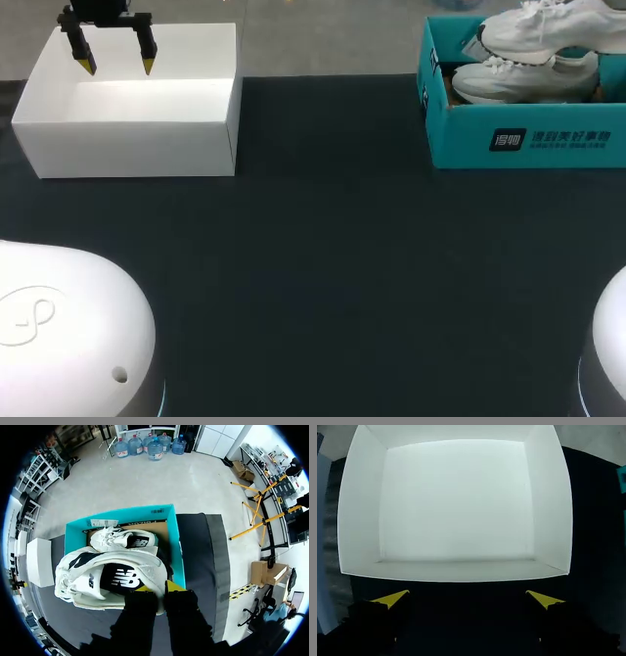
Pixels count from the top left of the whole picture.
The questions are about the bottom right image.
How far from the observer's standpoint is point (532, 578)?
0.210 m

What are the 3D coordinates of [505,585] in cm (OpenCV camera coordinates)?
(7.9, 10.5, 35.5)

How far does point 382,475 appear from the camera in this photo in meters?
0.334

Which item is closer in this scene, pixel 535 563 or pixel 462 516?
pixel 535 563

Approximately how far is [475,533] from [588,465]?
414 mm

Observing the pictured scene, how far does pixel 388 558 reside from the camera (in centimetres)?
34.4

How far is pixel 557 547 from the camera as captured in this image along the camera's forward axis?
24.5 centimetres

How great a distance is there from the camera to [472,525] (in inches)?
13.65

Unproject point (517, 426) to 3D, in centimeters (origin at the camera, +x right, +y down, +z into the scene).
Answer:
(10.4, -25.3, 27.5)

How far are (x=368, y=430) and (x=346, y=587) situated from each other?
1.384ft

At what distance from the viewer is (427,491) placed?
0.341m

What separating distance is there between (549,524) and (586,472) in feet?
0.897

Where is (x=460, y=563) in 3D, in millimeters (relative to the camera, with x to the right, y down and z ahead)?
(-23, 48, 330)

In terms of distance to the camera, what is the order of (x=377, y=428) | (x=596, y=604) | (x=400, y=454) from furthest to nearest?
(x=596, y=604), (x=400, y=454), (x=377, y=428)

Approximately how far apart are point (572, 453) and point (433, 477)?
0.404m

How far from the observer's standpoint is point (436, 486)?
1.118ft

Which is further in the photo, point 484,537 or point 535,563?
point 484,537

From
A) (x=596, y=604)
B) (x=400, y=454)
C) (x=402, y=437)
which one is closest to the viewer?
(x=402, y=437)

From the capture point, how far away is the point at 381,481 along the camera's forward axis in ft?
1.098

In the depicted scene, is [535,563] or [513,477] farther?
[513,477]

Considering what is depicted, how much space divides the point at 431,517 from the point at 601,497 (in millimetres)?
498

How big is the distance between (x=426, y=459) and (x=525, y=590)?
0.395 meters

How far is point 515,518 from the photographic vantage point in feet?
1.143
